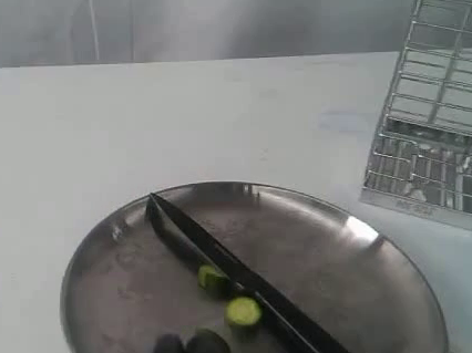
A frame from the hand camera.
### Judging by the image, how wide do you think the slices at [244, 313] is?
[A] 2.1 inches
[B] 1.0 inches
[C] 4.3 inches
[B]

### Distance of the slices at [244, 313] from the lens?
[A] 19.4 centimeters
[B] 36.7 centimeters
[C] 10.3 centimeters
[B]

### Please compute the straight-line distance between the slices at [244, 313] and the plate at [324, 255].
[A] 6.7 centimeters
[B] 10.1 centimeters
[B]

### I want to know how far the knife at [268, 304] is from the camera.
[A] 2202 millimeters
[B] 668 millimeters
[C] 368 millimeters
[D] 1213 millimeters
[C]

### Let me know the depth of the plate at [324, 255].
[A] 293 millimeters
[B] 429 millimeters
[B]

